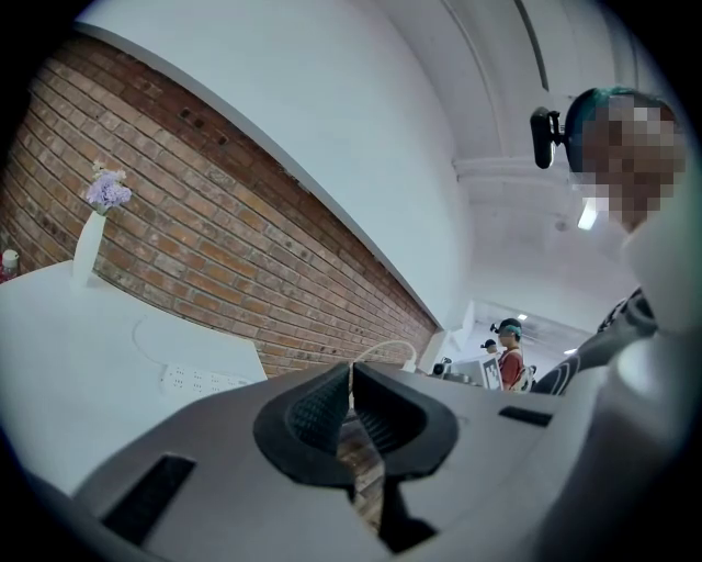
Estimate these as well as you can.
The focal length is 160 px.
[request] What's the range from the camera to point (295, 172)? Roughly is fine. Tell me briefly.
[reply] 0.6 m or so.
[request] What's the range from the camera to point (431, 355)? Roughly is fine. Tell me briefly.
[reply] 2.4 m or so.
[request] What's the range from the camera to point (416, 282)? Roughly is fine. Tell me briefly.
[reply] 1.3 m or so.
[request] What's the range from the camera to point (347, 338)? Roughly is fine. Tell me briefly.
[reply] 1.1 m or so.
